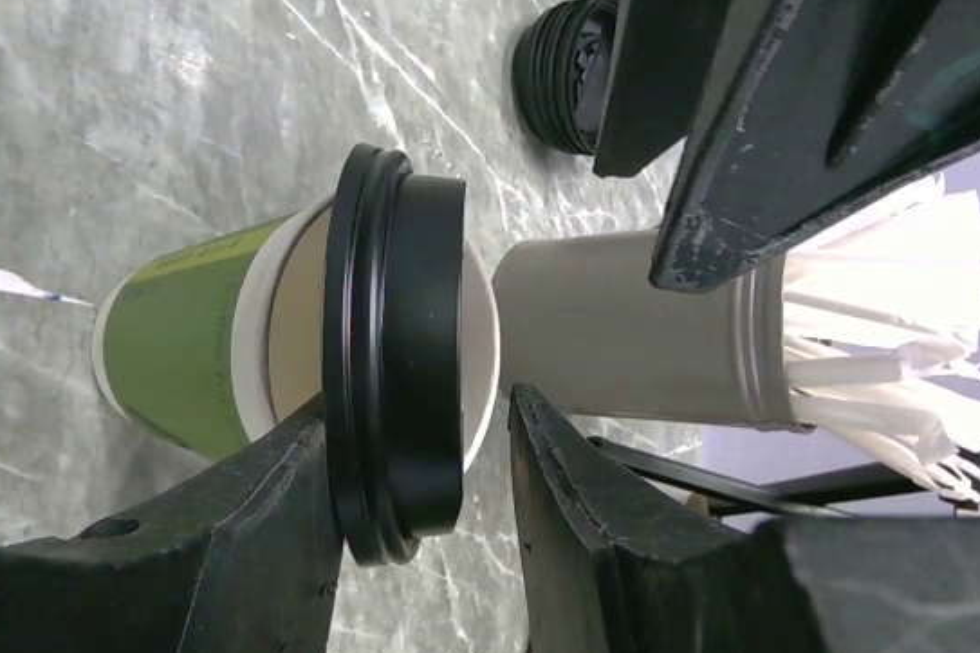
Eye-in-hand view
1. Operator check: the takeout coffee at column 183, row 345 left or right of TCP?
left
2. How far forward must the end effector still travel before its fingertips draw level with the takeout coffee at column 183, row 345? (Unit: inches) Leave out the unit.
1.1
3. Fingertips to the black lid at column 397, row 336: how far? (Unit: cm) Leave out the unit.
2.8
